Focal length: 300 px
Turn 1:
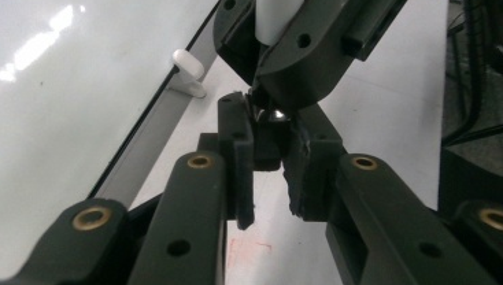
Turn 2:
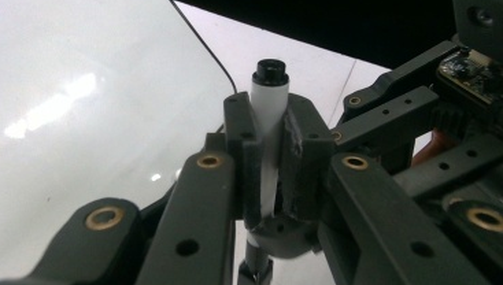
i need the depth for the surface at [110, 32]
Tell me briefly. Close to 20.7 centimetres.
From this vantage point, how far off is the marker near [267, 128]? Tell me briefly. 10.1 centimetres, roughly.
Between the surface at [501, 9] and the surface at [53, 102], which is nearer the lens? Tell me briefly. The surface at [501, 9].
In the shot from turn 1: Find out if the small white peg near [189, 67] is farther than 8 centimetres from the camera yes
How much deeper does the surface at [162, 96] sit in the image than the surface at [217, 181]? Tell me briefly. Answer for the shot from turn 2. That's about 15.3 centimetres.
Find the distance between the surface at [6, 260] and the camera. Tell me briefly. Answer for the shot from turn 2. Roughly 13.6 centimetres.
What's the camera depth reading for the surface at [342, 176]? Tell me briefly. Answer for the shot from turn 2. About 7.3 centimetres.
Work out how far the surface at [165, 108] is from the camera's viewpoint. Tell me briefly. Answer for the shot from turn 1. I'd estimate 21.9 centimetres.
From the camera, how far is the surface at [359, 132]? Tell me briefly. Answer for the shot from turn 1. Maybe 22.0 centimetres.
